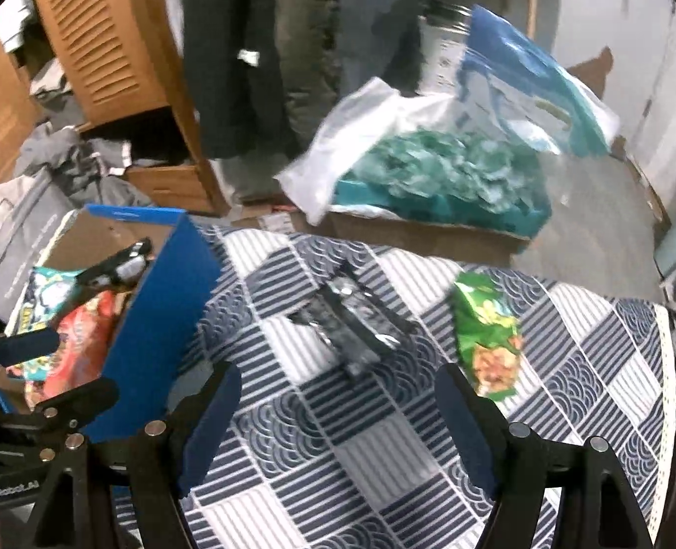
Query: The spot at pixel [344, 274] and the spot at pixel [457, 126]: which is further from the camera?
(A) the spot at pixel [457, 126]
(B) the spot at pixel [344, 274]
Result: (A)
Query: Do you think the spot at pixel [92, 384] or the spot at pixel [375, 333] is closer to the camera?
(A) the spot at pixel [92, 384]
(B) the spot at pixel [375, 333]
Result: (A)
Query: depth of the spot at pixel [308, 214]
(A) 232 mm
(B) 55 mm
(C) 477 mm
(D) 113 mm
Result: (C)
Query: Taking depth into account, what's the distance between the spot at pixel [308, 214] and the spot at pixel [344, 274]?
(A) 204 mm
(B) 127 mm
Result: (A)
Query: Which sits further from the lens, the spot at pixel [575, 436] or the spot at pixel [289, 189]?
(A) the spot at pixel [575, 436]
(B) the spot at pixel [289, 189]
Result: (B)
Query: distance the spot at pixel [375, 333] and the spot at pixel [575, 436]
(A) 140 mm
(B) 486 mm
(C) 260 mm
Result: (C)
